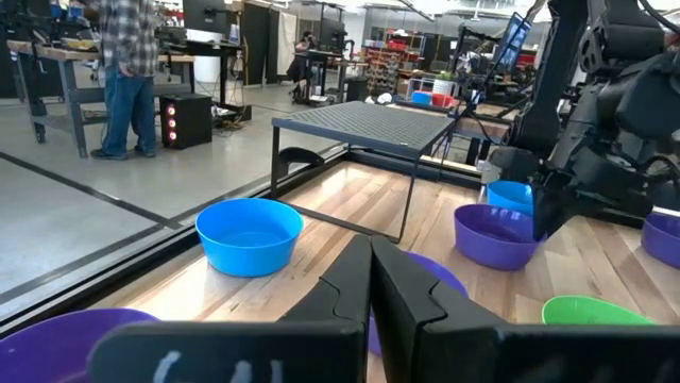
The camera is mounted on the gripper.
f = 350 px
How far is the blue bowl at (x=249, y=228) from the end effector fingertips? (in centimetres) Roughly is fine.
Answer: It's 35 centimeters.
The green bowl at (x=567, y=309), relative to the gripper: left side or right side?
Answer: Looks like right.
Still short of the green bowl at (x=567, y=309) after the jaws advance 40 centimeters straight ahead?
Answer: Nope.
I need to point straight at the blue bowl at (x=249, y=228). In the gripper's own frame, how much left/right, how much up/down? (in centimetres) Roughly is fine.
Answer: It's 13 centimeters left and 13 centimeters down.
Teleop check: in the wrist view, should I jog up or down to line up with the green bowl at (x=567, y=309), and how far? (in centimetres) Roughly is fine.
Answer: 15 centimeters down in the tool frame.
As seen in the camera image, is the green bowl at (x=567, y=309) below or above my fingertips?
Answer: In the camera image, the green bowl at (x=567, y=309) is below the fingertips.
